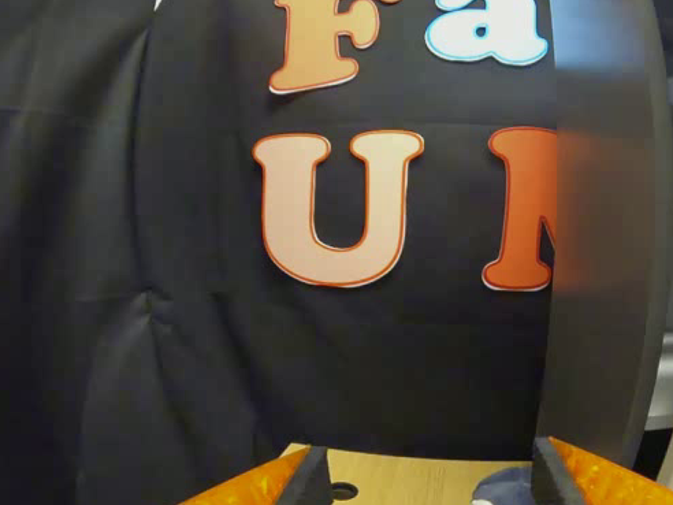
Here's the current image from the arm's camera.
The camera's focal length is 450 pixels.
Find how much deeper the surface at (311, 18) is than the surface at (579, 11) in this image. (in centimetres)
44.1 cm
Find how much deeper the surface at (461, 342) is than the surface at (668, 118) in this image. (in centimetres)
53.0 cm
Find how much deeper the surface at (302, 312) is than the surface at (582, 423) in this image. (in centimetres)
48.8 cm
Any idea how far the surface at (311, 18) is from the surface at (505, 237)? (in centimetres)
65.5 cm
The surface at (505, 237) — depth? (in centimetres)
71.8 cm
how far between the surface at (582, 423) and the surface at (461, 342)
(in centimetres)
39.5 cm
